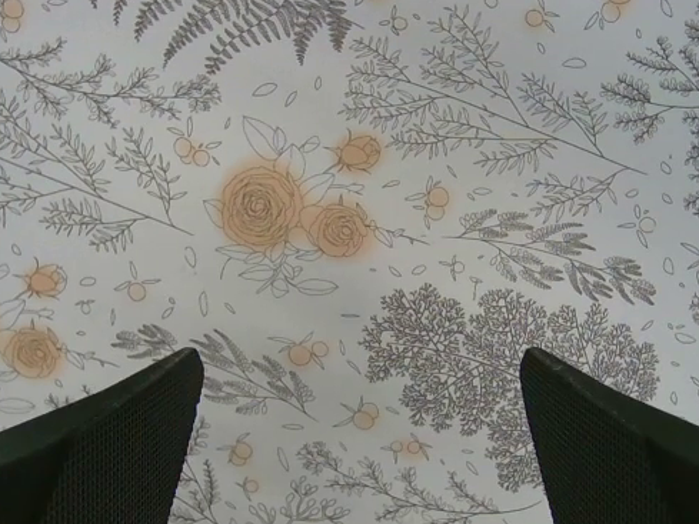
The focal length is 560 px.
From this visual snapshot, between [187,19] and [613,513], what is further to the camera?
[187,19]

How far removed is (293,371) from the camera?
0.289 meters

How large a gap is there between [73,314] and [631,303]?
0.938 feet

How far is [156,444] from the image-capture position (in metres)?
0.117

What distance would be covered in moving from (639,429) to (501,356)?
0.658 ft

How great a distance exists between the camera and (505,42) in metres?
0.274

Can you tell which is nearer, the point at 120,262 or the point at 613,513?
the point at 613,513

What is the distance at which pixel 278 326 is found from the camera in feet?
0.943

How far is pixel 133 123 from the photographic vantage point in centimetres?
28.3

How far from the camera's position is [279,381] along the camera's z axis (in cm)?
28.9

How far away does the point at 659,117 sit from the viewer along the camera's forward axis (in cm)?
27.4

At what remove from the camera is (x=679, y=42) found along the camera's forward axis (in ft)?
0.891

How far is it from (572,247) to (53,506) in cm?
25.7

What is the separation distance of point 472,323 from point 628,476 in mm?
199

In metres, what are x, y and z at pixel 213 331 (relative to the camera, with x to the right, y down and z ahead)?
(-0.070, 0.036, 0.289)

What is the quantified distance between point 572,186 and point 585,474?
0.203 metres

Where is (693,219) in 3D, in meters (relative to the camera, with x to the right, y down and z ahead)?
(0.173, -0.022, 0.277)

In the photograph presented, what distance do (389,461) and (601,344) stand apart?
12.5 cm

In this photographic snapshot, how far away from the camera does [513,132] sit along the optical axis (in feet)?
0.909

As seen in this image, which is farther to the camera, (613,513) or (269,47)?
(269,47)

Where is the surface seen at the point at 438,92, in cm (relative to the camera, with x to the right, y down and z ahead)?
(4.3, -8.3, 27.7)
